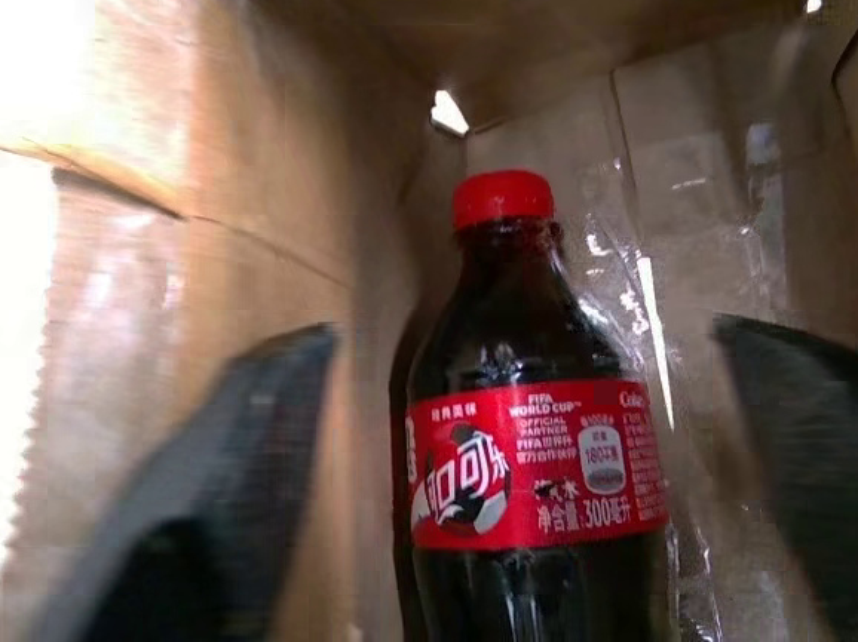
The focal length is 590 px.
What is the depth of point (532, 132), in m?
0.198
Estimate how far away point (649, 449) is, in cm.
12.9
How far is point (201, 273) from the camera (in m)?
0.089
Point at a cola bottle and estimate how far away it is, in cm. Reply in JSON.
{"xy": [536, 501], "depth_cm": 11.0}
